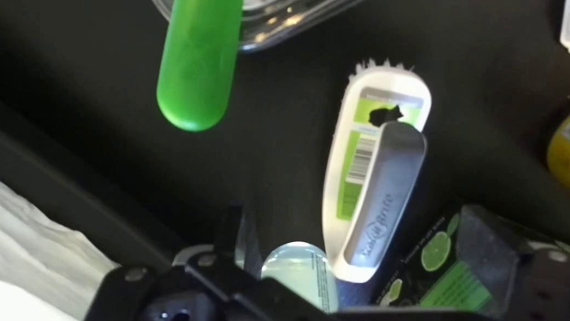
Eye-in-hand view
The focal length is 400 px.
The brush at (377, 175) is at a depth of 15.8 centimetres.
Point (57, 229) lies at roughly 20.6 centimetres from the camera.
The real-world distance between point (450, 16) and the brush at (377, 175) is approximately 9.1 centimetres.
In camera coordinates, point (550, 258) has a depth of 11.5 centimetres.
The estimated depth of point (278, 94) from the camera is 21.1 centimetres.
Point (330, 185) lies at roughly 20.5 centimetres from the camera.
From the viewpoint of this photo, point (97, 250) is 21.5 centimetres away.
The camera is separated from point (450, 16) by 19.1 centimetres.
